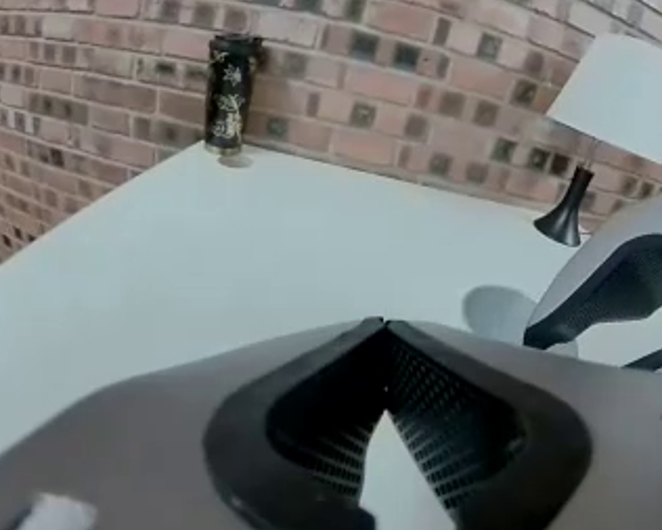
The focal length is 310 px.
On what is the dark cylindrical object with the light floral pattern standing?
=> On the white table
What's the camera depth reading for the spot at (105, 191)? [centimeters] Just the number.
=> 69.8
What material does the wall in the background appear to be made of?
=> Brick
please estimate depth for the spot at (503, 285)
[centimeters] Just the number.
=> 37.1
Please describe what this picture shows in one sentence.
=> A robot gripper with dark, textured fingers is seen in front of a white table that holds a dark, patterned cylindrical object and a lamp with a white shade, with a brick wall behind and part of another gripper at the right.
